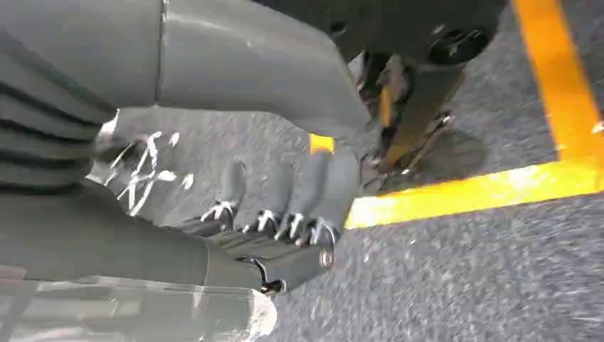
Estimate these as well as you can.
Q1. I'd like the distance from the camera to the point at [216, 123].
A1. ~91.1 centimeters

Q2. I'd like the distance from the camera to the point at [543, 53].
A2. ~58.4 centimeters

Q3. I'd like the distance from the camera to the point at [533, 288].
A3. ~47.5 centimeters

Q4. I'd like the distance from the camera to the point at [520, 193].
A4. ~52.7 centimeters

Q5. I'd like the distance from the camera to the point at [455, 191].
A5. ~57.6 centimeters

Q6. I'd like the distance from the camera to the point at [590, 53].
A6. ~55.3 centimeters

